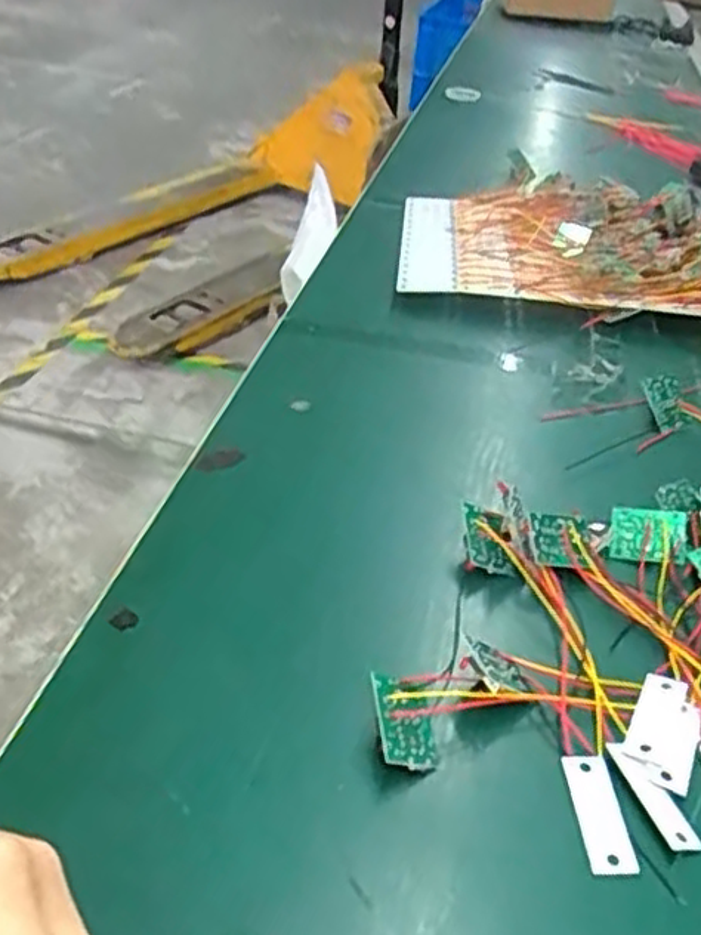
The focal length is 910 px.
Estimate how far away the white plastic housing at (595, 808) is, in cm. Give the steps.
Edges: (582, 756), (616, 876)
True size: about 4.5 cm
Size in the image = sqrt((616 - 582)^2 + (876 - 756)^2) = 125 px
Distance = focal length * true size / size in the image = 910 * 4.5 / 125 = 32.8 cm
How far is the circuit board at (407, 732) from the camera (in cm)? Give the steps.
Edges: (370, 672), (433, 769)
True size: about 4.4 cm
Size in the image = sqrt((433 - 370)^2 + (769 - 672)^2) = 116 px
Distance = focal length * true size / size in the image = 910 * 4.4 / 116 = 34.5 cm
